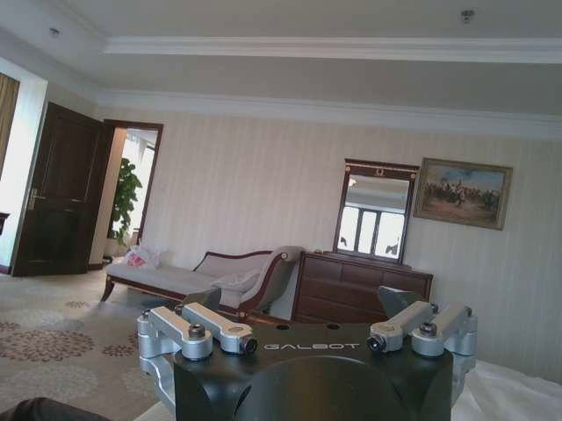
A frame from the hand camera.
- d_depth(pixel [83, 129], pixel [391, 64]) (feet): 4.8
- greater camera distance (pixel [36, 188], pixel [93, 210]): pixel [93, 210]
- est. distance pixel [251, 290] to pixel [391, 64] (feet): 7.3
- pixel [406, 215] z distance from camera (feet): 11.2
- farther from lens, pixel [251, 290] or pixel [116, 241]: pixel [116, 241]
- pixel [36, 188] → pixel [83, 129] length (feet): 3.0
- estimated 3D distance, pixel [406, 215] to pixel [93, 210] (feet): 12.5
